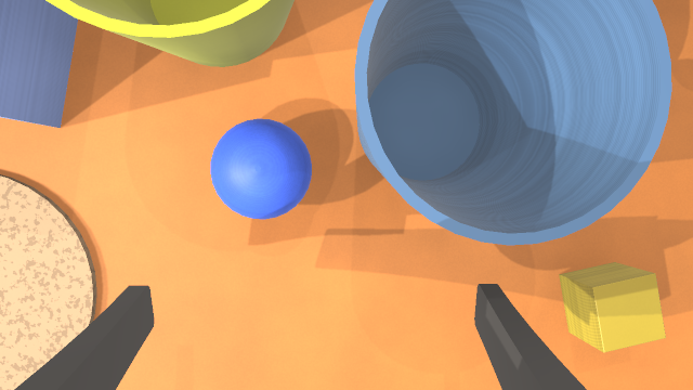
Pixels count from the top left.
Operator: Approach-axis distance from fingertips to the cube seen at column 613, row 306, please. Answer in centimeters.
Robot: About 3.3 cm.
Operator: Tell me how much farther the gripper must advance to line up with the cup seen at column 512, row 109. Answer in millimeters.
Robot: About 47 mm.
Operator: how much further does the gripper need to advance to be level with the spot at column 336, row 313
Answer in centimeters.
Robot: About 4.8 cm.
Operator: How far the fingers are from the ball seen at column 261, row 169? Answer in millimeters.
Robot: About 51 mm.
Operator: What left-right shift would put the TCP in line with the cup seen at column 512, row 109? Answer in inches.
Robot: Right by 3.0 in.
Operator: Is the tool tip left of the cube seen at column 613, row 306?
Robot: Yes.
